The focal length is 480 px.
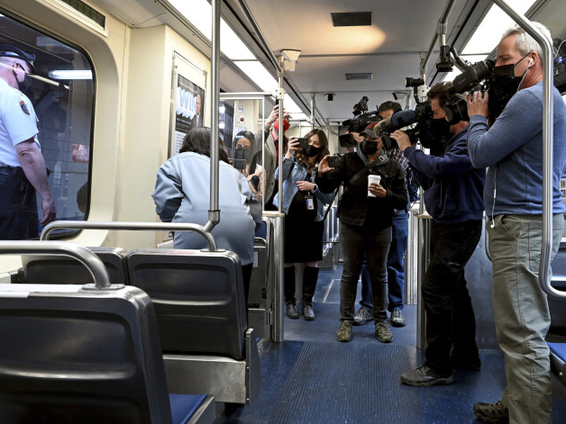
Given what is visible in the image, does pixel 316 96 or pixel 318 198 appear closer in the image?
pixel 318 198

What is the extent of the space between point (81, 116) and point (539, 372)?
3.21 metres

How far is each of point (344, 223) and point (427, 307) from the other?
1128mm

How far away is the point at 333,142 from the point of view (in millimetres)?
13204

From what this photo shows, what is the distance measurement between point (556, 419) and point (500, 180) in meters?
1.32

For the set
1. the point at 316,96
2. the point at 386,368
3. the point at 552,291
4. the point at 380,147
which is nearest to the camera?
the point at 552,291

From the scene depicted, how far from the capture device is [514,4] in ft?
12.6

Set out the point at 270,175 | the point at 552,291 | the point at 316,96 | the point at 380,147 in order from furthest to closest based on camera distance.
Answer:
the point at 316,96 > the point at 270,175 > the point at 380,147 > the point at 552,291

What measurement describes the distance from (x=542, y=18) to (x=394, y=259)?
2.47m

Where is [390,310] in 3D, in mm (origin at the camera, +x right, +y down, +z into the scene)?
(998, 910, 4408)

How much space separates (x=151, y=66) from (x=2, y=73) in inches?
59.5

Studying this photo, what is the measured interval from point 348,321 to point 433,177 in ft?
5.04

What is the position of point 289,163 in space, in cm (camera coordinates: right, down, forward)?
(6, -45, 441)

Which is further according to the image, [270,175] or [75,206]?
[270,175]

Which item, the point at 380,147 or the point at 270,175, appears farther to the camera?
the point at 270,175

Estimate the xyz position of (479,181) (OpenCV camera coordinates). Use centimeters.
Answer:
(111, -17, 271)

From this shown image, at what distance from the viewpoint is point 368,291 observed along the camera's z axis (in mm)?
4340

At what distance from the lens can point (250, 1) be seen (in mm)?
4112

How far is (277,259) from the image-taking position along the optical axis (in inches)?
147

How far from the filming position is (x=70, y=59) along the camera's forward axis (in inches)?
128

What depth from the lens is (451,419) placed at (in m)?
2.42

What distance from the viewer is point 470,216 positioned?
8.69 feet

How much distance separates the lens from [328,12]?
4.40 metres
